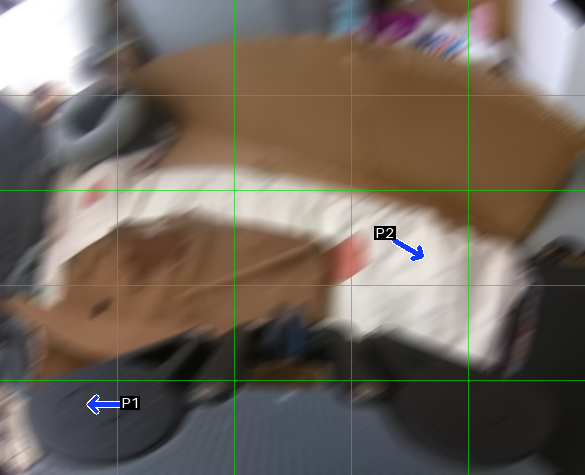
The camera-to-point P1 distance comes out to 41mm.
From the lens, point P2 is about 299mm away.
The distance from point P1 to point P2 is 328mm.
